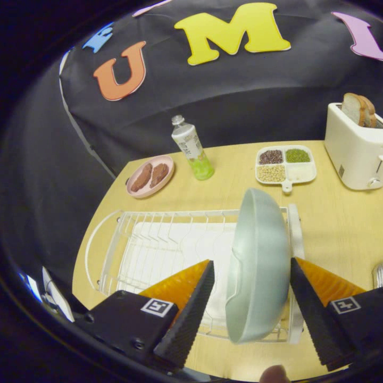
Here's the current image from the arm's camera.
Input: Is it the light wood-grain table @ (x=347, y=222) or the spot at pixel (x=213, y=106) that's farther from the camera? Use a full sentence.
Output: Comparing the spot at pixel (x=213, y=106) and the light wood-grain table @ (x=347, y=222), the more distant object is the spot at pixel (x=213, y=106).
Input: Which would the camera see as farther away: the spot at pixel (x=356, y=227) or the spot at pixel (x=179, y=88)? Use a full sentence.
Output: Comparing the spot at pixel (x=179, y=88) and the spot at pixel (x=356, y=227), the more distant object is the spot at pixel (x=179, y=88).
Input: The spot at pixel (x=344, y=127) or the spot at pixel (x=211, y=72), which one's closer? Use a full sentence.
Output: Of the spot at pixel (x=211, y=72) and the spot at pixel (x=344, y=127), the one in front from the camera's view is the spot at pixel (x=344, y=127).
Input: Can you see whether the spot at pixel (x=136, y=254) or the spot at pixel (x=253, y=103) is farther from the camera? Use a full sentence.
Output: From the camera's viewpoint, the farther of the spot at pixel (x=136, y=254) and the spot at pixel (x=253, y=103) is the spot at pixel (x=253, y=103).
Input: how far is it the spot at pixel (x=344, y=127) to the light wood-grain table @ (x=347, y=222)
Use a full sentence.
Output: A string stretched from the spot at pixel (x=344, y=127) to the light wood-grain table @ (x=347, y=222) would measure 9.7 inches.
